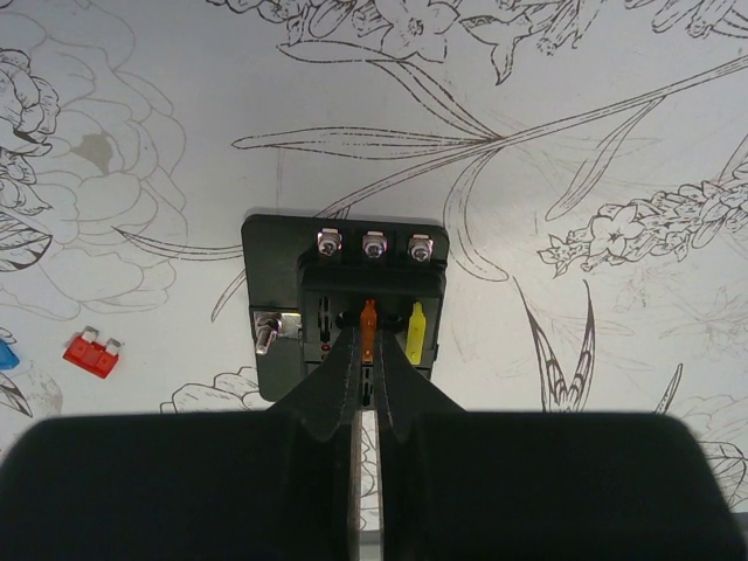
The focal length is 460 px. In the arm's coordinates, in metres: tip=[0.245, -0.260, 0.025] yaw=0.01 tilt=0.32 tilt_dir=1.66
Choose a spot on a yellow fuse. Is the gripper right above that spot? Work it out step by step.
Yellow fuse: pixel (416, 326)
Going straight down, the gripper lands at: (356, 323)
Offset right in the image ≈ 0.020 m
Offset up in the image ≈ 0.003 m
Image right, in the arm's axes = (cos(yaw), sin(yaw)) = (cos(0.01), sin(0.01)) = (1.000, 0.010)
Image up, in the arm's axes = (-sin(yaw), cos(yaw)) = (-0.010, 1.000)
Move = offset right · image right + offset up · image up = 0.020 · (1.000, 0.010) + 0.003 · (-0.010, 1.000) = (0.020, 0.003) m
Goal = tip + move = (0.245, -0.260) + (0.020, 0.003) = (0.265, -0.257) m
Length of the move = √(0.020² + 0.003²) = 0.02022 m
Lined up (within 0.02 m)? 0.02022 ≥ 0.02, so no
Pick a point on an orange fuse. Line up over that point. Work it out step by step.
Orange fuse: pixel (369, 310)
Going straight down, the gripper lands at: (356, 323)
Offset right in the image ≈ 0.004 m
Offset up in the image ≈ 0.008 m
Image right, in the arm's axes = (cos(yaw), sin(yaw)) = (cos(0.01), sin(0.01)) = (1.000, 0.010)
Image up, in the arm's axes = (-sin(yaw), cos(yaw)) = (-0.010, 1.000)
Move = offset right · image right + offset up · image up = 0.004 · (1.000, 0.010) + 0.008 · (-0.010, 1.000) = (0.004, 0.008) m
Goal = tip + move = (0.245, -0.260) + (0.004, 0.008) = (0.249, -0.252) m
Length of the move = √(0.004² + 0.008²) = 0.009 m
Lined up before moving (within 0.02 m)? 0.009 < 0.02, so yes
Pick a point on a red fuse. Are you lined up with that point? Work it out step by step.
Red fuse: pixel (87, 353)
Going straight down, the gripper lands at: (356, 323)
Offset right in the image ≈ -0.115 m
Offset up in the image ≈ -0.031 m
Image right, in the arm's axes = (cos(yaw), sin(yaw)) = (cos(0.01), sin(0.01)) = (1.000, 0.010)
Image up, in the arm's axes = (-sin(yaw), cos(yaw)) = (-0.010, 1.000)
Move = offset right · image right + offset up · image up = -0.115 · (1.000, 0.010) + (-0.031) · (-0.010, 1.000) = (-0.115, -0.032) m
Goal = tip + move = (0.245, -0.260) + (-0.115, -0.032) = (0.130, -0.292) m
Length of the move = √((-0.115)² + (-0.032)²) = 0.119 m
Lined up (within 0.02 m)? 0.119 ≥ 0.02, so no
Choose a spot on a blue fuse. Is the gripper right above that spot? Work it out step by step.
Blue fuse: pixel (8, 361)
Going straight down, the gripper lands at: (356, 323)
Offset right in the image ≈ -0.152 m
Offset up in the image ≈ -0.037 m
Image right, in the arm's axes = (cos(yaw), sin(yaw)) = (cos(0.01), sin(0.01)) = (1.000, 0.010)
Image up, in the arm's axes = (-sin(yaw), cos(yaw)) = (-0.010, 1.000)
Move = offset right · image right + offset up · image up = -0.152 · (1.000, 0.010) + (-0.037) · (-0.010, 1.000) = (-0.152, -0.039) m
Goal = tip + move = (0.245, -0.260) + (-0.152, -0.039) = (0.093, -0.299) m
Length of the move = √((-0.152)² + (-0.039)²) = 0.157 m
Lined up (within 0.02 m)? 0.157 ≥ 0.02, so no
